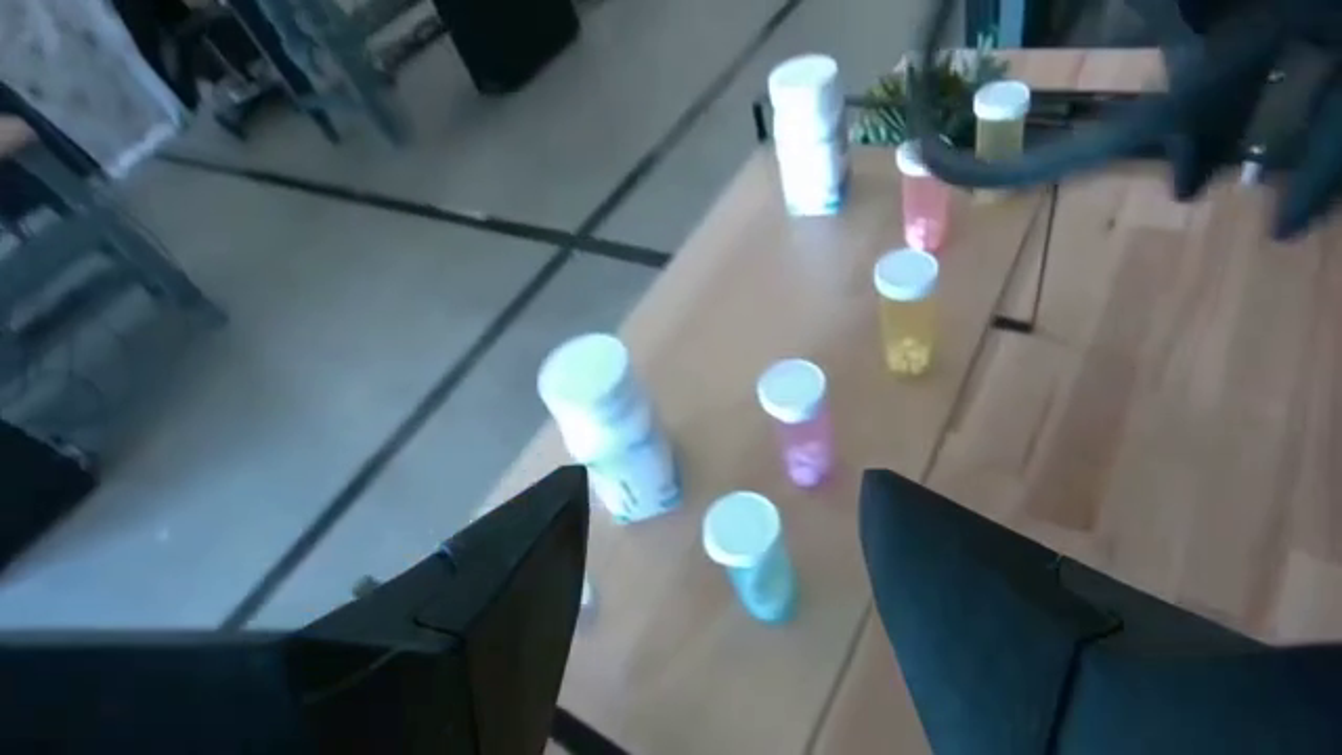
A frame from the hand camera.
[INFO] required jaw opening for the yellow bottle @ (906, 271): 0.023 m
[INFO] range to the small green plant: 0.616 m
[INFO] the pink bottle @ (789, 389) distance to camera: 0.271 m
